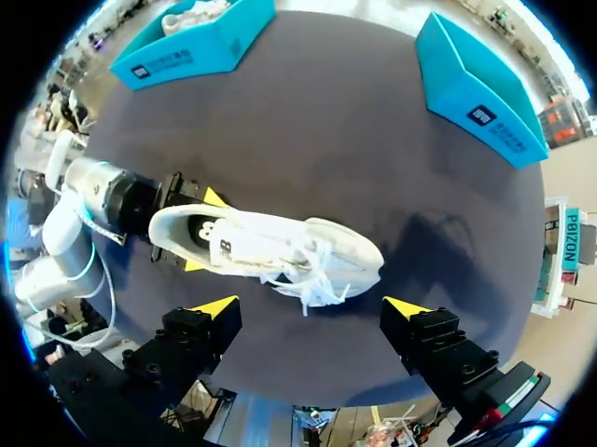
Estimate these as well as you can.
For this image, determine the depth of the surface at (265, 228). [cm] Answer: 18.7
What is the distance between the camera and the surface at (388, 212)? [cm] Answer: 29.1
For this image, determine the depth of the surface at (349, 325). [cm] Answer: 28.6
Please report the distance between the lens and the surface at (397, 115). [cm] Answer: 29.4
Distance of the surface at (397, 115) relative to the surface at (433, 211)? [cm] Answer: 18.7
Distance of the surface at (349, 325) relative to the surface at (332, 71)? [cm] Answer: 46.8
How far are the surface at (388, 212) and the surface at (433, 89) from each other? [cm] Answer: 28.6
